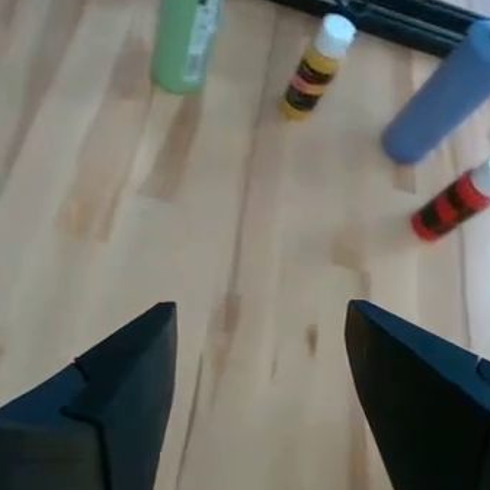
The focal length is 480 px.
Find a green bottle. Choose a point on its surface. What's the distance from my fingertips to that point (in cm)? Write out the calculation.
Where the fingertips would meet: at (273, 325), depth ≈ 10.9 cm
Green bottle: at (182, 74), depth ≈ 41.9 cm
Ahead = object depth - fingertip depth = 41.9 - 10.9 = 31.0 cm
Right of the fingertips ≈ -5.0 cm
Down from the fingertips ≈ -16.8 cm
Total distance = √(ahead² + right² + down²) = √(31.0² + (-5.0)² + (-16.8)²) = 35.6 cm
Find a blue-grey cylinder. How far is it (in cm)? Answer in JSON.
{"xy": [480, 66], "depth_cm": 35.7}
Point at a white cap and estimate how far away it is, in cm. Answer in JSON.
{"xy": [338, 29], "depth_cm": 37.7}
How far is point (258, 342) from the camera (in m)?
0.360
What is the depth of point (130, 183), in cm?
38.9
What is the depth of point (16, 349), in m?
0.319
